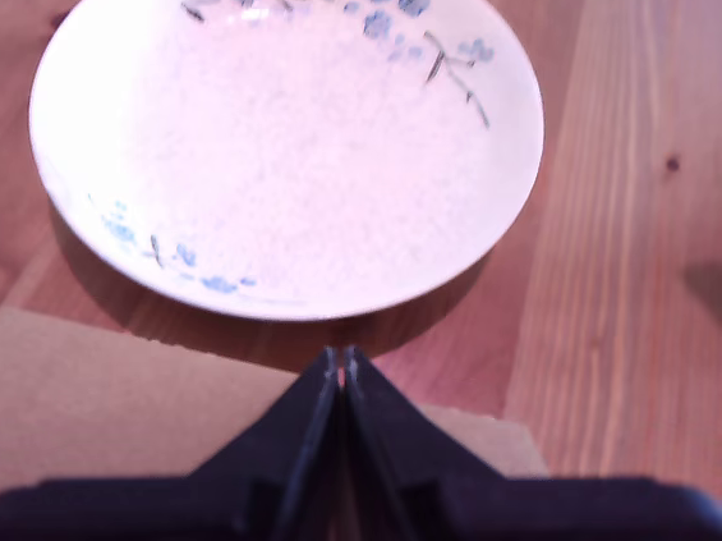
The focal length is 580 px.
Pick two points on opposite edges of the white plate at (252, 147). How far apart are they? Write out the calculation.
Physical size ≈ 19.1 cm
Edge pixels: (31, 124), (542, 124)
Apparent size = 542 - 31 = 511 px
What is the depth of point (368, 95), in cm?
26.6
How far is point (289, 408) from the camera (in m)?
0.101
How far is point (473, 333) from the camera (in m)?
0.220
